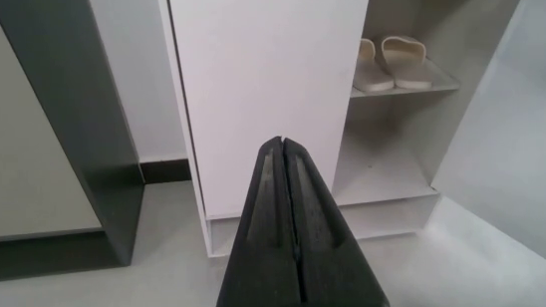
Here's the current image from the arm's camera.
* **estimated depth of the spot at pixel (464, 220):** 825 mm
* **estimated depth of the spot at pixel (461, 293):** 685 mm
* **estimated depth of the spot at pixel (103, 68):** 643 mm
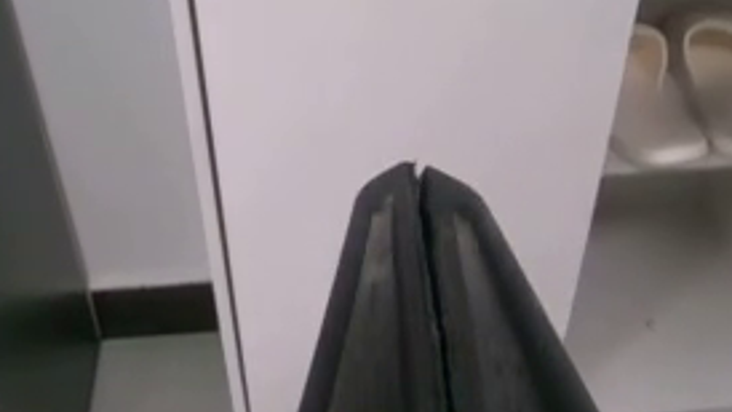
* **estimated depth of the spot at pixel (142, 60):** 783 mm
* **estimated depth of the spot at pixel (687, 36):** 721 mm
* **estimated depth of the spot at pixel (319, 76):** 495 mm
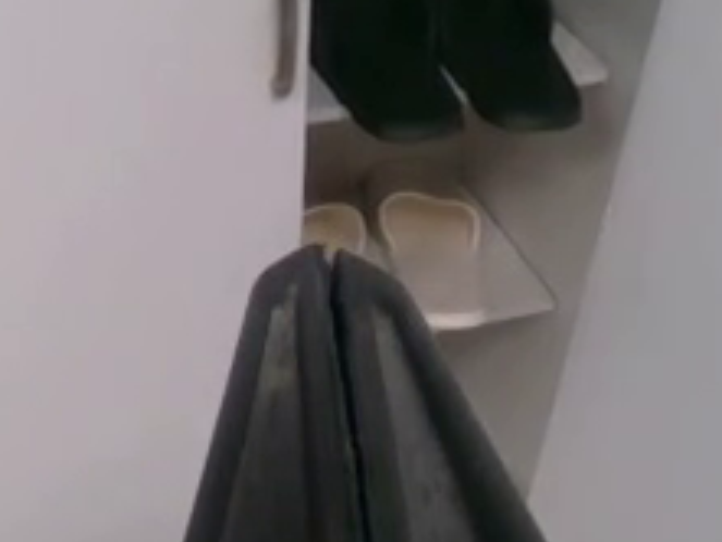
* **estimated depth of the spot at pixel (530, 331):** 928 mm
* **estimated depth of the spot at pixel (658, 510):** 863 mm
* **estimated depth of the spot at pixel (700, 27):** 702 mm
